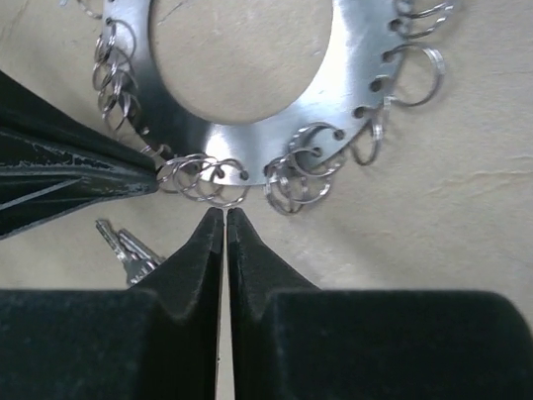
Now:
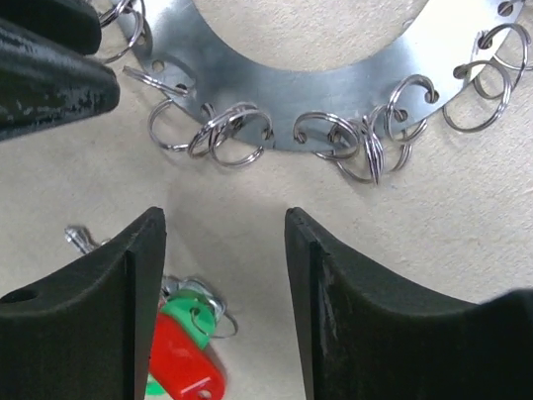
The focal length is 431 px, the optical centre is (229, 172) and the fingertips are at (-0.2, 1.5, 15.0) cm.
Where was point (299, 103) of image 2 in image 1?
[241, 147]
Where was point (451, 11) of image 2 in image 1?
[345, 64]
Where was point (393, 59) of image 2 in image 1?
[308, 105]
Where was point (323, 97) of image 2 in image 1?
[260, 140]
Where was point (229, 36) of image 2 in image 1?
[187, 79]
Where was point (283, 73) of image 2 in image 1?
[227, 123]
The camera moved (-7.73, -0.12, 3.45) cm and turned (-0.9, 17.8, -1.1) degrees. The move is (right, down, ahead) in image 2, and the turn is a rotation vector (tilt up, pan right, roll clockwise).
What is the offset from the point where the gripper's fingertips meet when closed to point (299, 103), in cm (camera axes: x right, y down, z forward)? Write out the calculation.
In image 1: (241, 147)
Lens distortion: small
Without the rotation = (241, 147) rotated by (0.9, -17.8, 1.1) degrees = (104, 138)
Disparity in x = 104 − 299 = -195 px
Pixels from centre = 104 − 229 = -125 px
Depth = (focal length × move right − pixels from centre × move ahead) ÷ disparity = (431 × (-7.73) − (-125) × 3.45) ÷ (-195) = (-3331.63 − (-431.25)) ÷ (-195) = -2900.38 ÷ (-195) = 14.9 cm
Right of the camera = (x − centre x) × depth ÷ focal length = (299 − 229) × 14.9 ÷ 431 = 2.4 cm
Down from the camera = (y − centre y) × depth ÷ focal length = (103 − 172) × 14.9 ÷ 431 = -2.4 cm
From the fingertips = (right, down, depth) − fingertips = (2.4, -2.4, 14.9) − (-0.2, 1.5, 15.0) = (2.6, -3.9, -0.1) cm
If I closed now, would that point be between the fingertips? no
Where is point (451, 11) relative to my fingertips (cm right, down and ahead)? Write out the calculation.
In image 1: (345, 64)
Lens distortion: small
Without the rotation = (345, 64) rotated by (0.9, -17.8, 1.1) degrees = (211, 61)
Disparity in x = 211 − 451 = -240 px
Pixels from centre = 211 − 229 = -18 px
Depth = (focal length × move right − pixels from centre × move ahead) ÷ disparity = (431 × (-7.73) − (-18) × 3.45) ÷ (-240) = (-3331.63 − (-62.1)) ÷ (-240) = -3269.53 ÷ (-240) = 13.6 cm
Right of the camera = (x − centre x) × depth ÷ focal length = (451 − 229) × 13.6 ÷ 431 = 7.0 cm
Down from the camera = (y − centre y) × depth ÷ focal length = (11 − 172) × 13.6 ÷ 431 = -5.1 cm
From the fingertips = (right, down, depth) − fingertips = (7.0, -5.1, 13.6) − (-0.2, 1.5, 15.0) = (7.2, -6.6, -1.4) cm
If I closed now, would that point be between the fingertips? no
